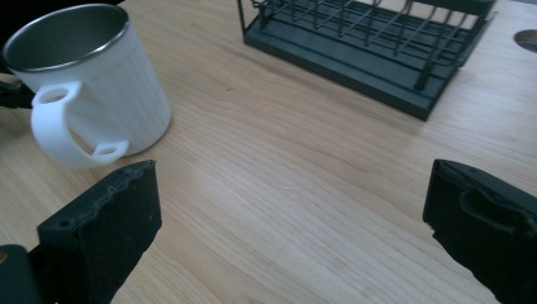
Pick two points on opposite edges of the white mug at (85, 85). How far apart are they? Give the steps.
True span ≈ 8.4 cm
Edges: (33, 107), (148, 60)
Apparent span = √((148 - 33)² + (107 - 60)²) = 124 px
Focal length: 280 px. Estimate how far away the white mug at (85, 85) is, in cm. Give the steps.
Depth = focal length · true span / apparent span = 280 · 8.4 / 124 = 19.0 cm
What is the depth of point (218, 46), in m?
0.352
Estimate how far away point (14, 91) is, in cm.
25.2
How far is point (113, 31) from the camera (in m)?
0.214
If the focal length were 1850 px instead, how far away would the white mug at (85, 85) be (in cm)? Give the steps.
Depth = focal length · true span / apparent span = 1850 · 8.4 / 124 = 125.3 cm
